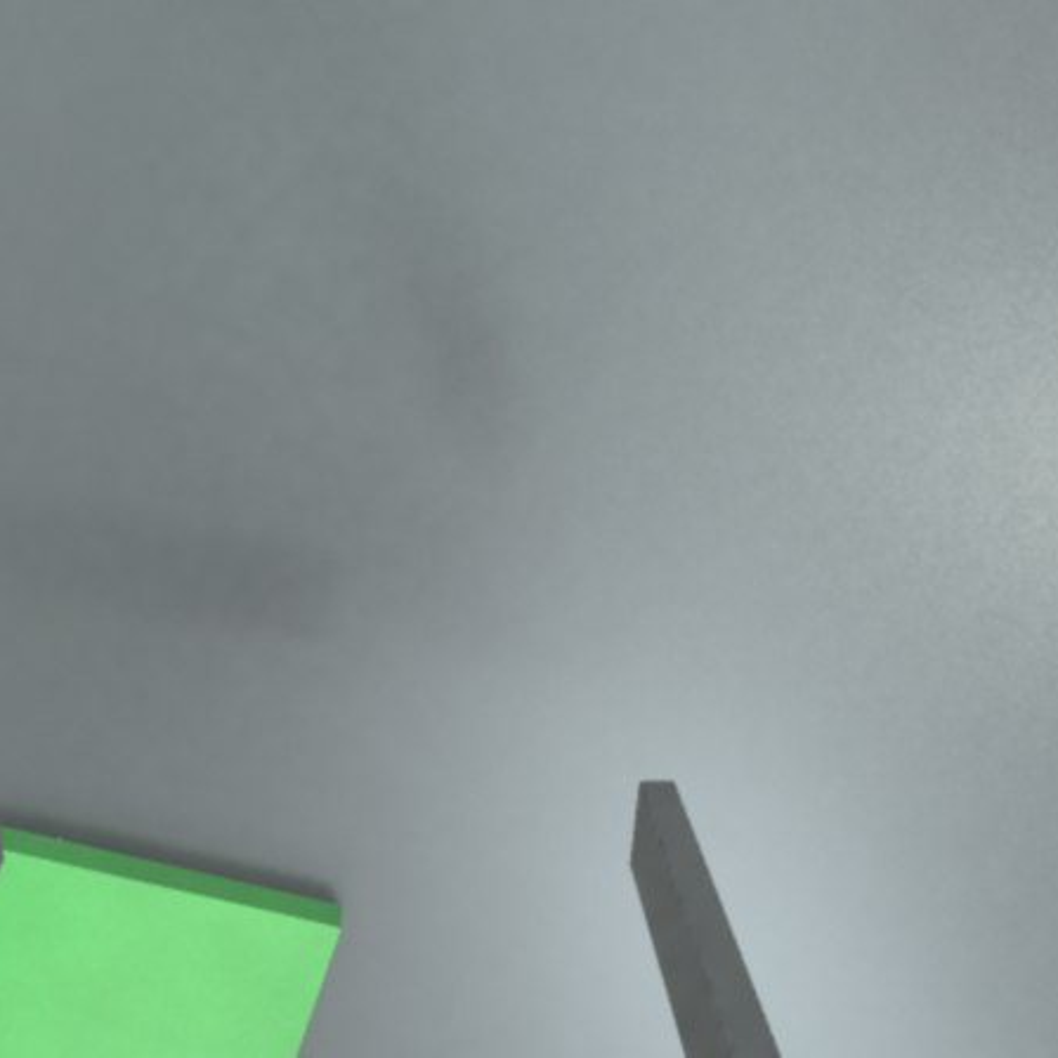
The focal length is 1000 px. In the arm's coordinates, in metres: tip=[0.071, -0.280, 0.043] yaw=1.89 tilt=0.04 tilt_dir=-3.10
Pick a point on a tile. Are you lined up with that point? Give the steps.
Tile: at (131, 962)
Where the gripper would land: (336, 657)
Offset right in the image ≈ -0.034 m
Offset up in the image ≈ -0.055 m
Image right, in the arm's axes = (cos(yaw), sin(yaw)) = (cos(1.89), sin(1.89)) = (-0.314, 0.949)
Image up, in the arm's axes = (-sin(yaw), cos(yaw)) = (-0.949, -0.314)
Move = offset right * image right + offset up * image up = -0.034 * (-0.314, 0.949) + (-0.055) * (-0.949, -0.314) = (0.063, -0.015) m
Target = tip + move = (0.071, -0.280) + (0.063, -0.015) = (0.134, -0.295) m
Distance to move = sqrt(0.063^2 + (-0.015)^2) = 0.065 m
Lined up (within 0.02 m)? 0.065 >= 0.02, so no
